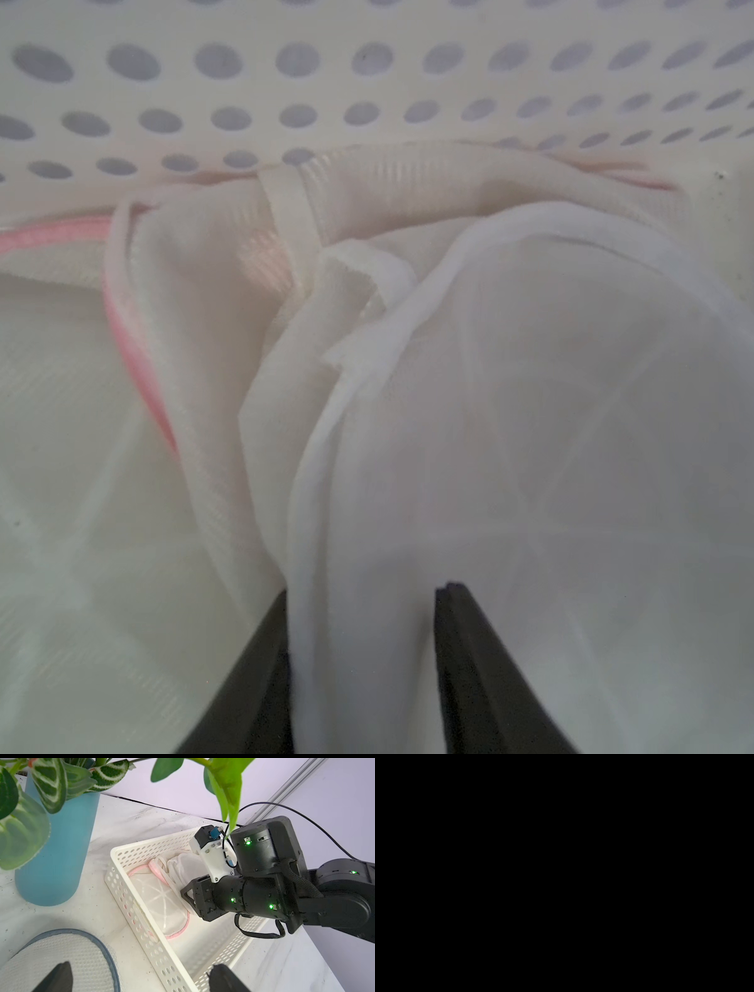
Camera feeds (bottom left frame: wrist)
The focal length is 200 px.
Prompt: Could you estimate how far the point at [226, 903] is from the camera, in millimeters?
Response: Roughly 350 millimeters from the viewpoint.

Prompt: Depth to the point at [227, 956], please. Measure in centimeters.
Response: About 39.3 centimeters.

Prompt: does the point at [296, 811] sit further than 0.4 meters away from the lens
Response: Yes

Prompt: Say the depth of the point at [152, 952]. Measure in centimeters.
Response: Maybe 33.7 centimeters.

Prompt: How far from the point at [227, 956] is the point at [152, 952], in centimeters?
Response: About 13.6 centimeters.

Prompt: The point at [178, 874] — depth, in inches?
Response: Around 18.0 inches.

